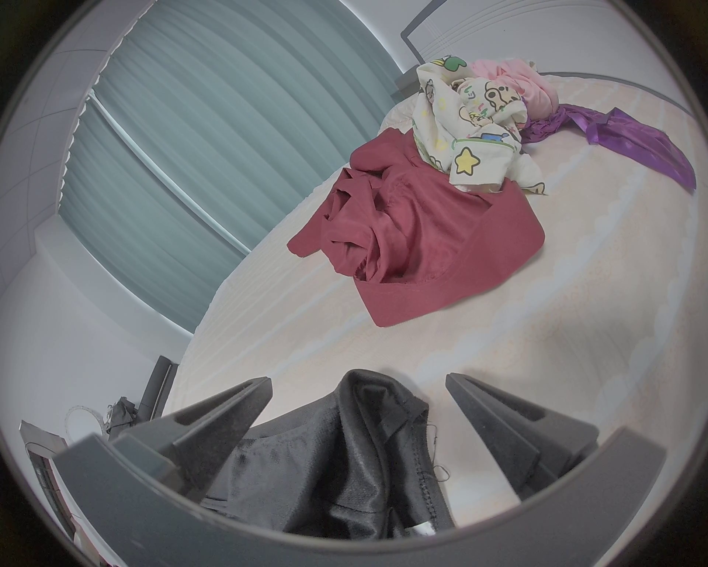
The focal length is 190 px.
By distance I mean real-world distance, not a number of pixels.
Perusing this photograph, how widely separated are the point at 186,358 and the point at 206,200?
118.1cm

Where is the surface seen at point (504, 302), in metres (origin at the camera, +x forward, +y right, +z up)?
(0.107, 0.101, -0.012)

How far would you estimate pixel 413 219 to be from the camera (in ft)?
0.588

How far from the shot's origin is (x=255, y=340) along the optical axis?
0.314 meters

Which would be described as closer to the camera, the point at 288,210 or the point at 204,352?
the point at 204,352

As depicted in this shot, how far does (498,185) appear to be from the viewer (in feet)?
0.385

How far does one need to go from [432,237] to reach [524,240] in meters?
0.086

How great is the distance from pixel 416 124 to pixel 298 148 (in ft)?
4.304

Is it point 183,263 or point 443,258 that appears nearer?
point 443,258

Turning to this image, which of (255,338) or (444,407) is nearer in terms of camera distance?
(444,407)

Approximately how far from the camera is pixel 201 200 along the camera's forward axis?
1205 millimetres

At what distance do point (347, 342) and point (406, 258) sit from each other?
94mm

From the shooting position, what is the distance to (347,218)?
19.4cm

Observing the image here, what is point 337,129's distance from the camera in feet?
3.670

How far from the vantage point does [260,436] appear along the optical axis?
147 millimetres

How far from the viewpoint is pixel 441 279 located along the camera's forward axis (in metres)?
0.108

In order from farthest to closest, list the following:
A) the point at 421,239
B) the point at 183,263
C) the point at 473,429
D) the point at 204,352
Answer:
the point at 183,263 > the point at 204,352 > the point at 421,239 > the point at 473,429

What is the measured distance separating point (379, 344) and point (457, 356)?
63 millimetres

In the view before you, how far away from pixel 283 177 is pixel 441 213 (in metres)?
1.426

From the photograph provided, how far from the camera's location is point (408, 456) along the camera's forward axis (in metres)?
0.086

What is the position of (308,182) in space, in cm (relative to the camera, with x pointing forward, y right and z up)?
(129.7, -33.1, 74.9)

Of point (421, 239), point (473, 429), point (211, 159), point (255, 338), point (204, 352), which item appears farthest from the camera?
point (211, 159)

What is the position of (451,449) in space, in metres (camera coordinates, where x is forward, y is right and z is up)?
(0.078, 0.054, -0.092)
